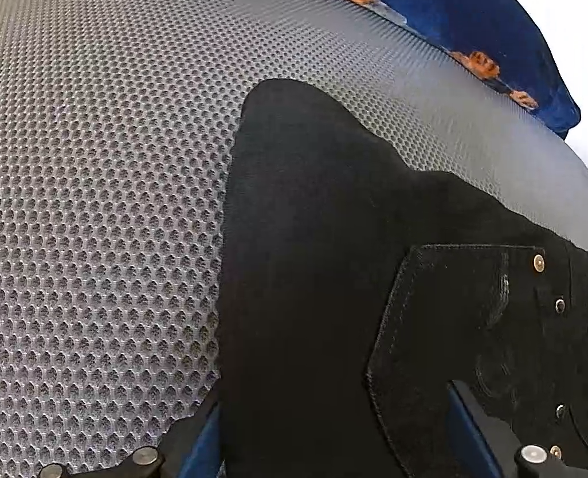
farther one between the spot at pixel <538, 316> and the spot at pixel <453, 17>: The spot at pixel <453, 17>.
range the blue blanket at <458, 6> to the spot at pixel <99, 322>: 413 millimetres.
